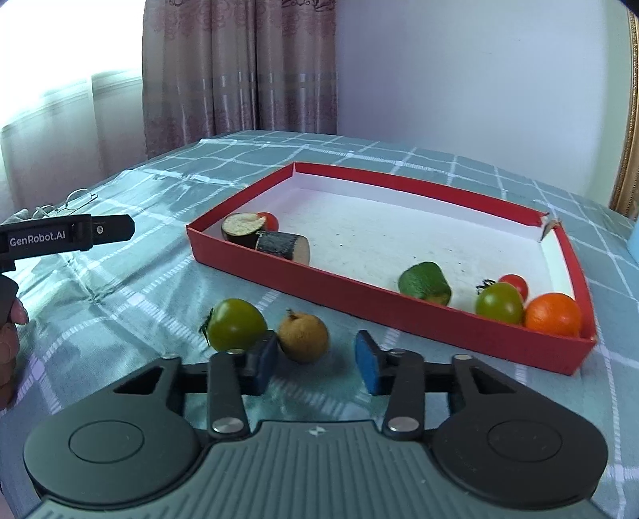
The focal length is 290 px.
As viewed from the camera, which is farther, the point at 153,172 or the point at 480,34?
the point at 480,34

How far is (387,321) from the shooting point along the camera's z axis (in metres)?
0.181

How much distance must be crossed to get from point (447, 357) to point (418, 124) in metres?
1.137

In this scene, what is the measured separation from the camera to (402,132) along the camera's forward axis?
44.04 inches

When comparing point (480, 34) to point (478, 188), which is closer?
point (478, 188)

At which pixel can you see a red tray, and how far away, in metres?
(431, 313), 0.160 metres

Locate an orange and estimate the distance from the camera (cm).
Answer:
[552, 313], 13.8 cm

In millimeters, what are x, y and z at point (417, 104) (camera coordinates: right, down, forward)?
(404, -644, 1013)

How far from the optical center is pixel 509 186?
0.426m

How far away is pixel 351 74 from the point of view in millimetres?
1131

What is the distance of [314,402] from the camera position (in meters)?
0.143

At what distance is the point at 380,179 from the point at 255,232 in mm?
178

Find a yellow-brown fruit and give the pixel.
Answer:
(303, 337)

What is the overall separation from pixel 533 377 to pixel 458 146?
1073mm

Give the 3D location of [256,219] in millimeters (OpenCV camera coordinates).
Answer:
(-46, -37, 229)

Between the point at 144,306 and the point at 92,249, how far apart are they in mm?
142

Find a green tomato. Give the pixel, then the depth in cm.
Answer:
(236, 324), 15.5 cm

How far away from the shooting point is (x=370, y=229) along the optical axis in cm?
28.4

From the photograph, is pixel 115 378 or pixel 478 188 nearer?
pixel 115 378

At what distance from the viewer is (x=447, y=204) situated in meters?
0.302

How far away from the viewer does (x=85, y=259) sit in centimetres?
24.6
